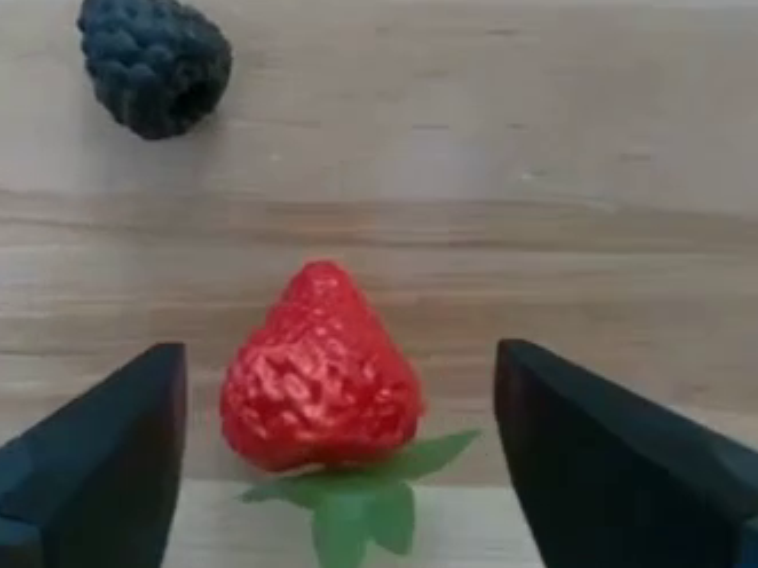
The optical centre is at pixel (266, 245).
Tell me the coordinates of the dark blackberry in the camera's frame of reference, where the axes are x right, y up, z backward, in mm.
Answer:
-19, 30, -115
